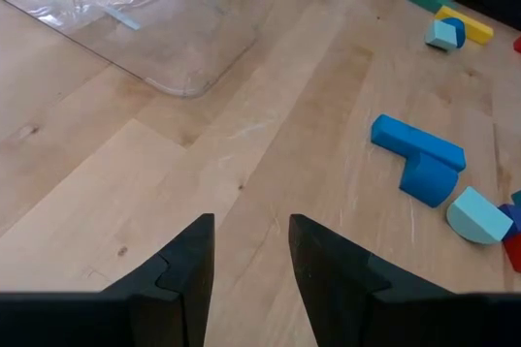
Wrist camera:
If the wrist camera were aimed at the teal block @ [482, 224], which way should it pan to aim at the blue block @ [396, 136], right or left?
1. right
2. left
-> 2
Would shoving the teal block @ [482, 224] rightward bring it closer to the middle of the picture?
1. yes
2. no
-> 2
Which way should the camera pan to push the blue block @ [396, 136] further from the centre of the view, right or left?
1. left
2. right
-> 1
